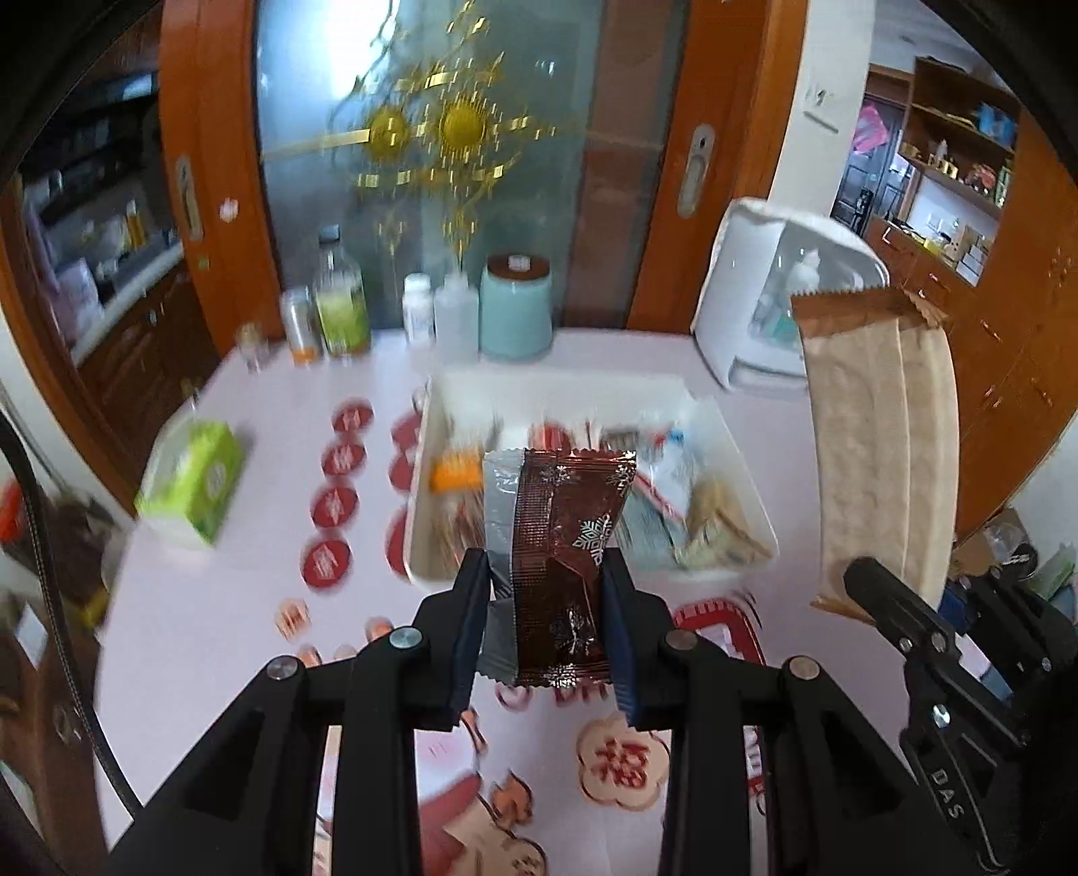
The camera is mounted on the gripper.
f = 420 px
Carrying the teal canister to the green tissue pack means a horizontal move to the left in the frame.
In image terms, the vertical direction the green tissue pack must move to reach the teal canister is up.
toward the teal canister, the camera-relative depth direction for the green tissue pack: farther
